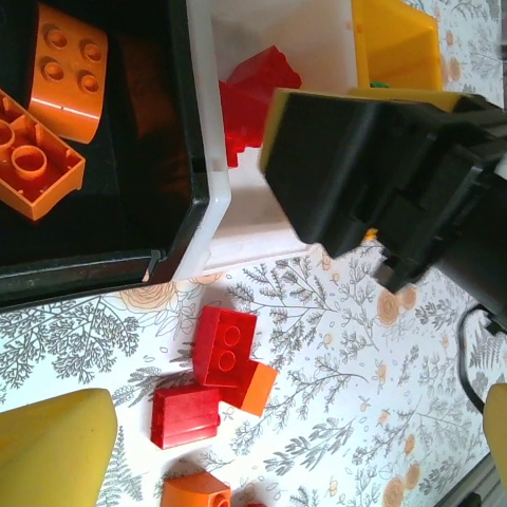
Which side of the image, right or left, is farther from the black bin near x=57, y=276?
[A] right [B] left
A

Which of the image's two halves, left or right, should you print if you want the part of the black bin near x=57, y=276 out of the print?
[A] left [B] right
B

